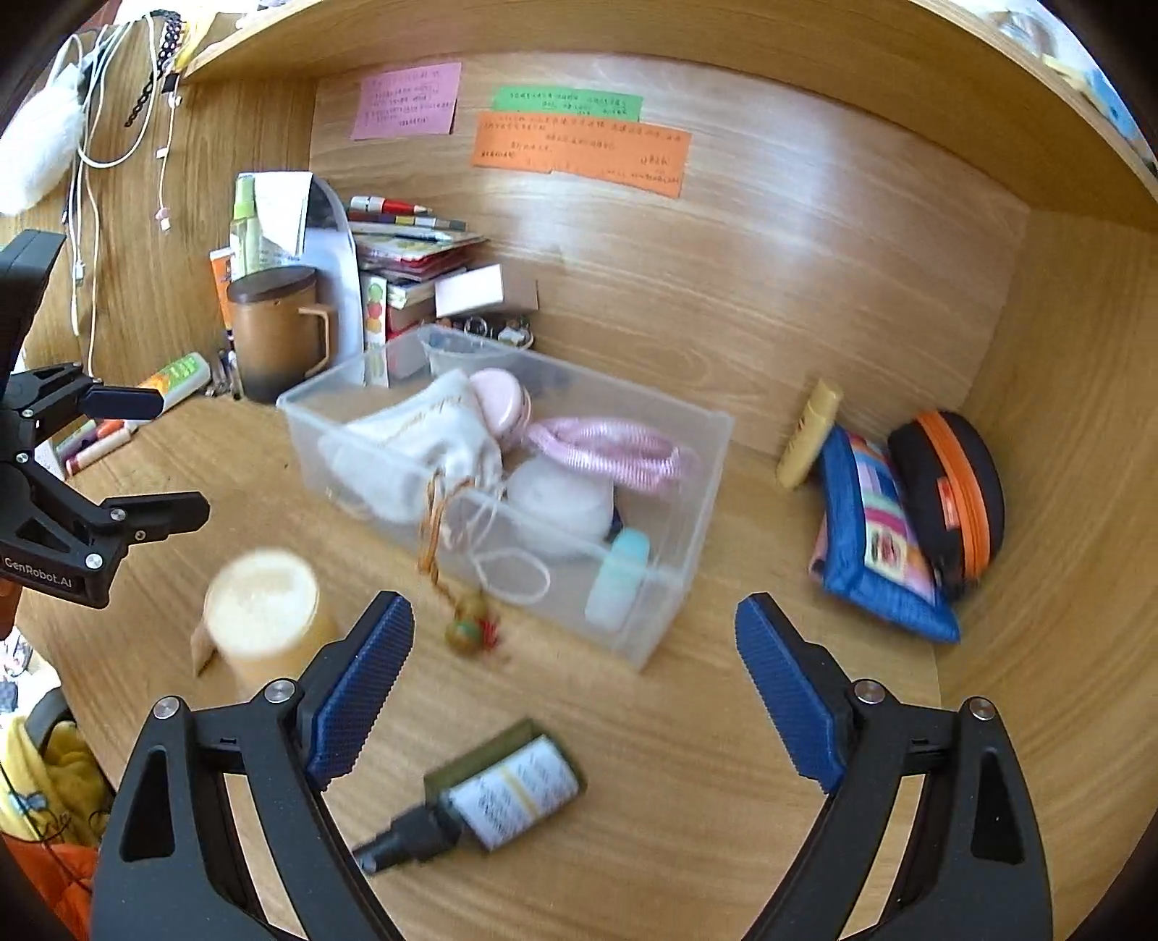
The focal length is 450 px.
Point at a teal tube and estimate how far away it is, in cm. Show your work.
Position in the image: (619, 580)
Opposite edges: (598, 570), (640, 588)
Apparent size = sqrt((640 - 598)**2 + (588 - 570)**2) = 46 px
True size ~ 1.9 cm
Depth = focal length * true size / apparent size = 450 * 1.9 / 46 = 18.6 cm
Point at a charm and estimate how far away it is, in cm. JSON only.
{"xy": [471, 630], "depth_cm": 20.7}
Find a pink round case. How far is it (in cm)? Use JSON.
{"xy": [504, 402], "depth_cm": 30.5}
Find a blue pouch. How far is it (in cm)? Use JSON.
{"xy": [880, 540], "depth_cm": 23.8}
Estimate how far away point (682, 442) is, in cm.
31.4
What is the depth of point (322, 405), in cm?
26.7
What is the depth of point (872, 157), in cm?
22.9
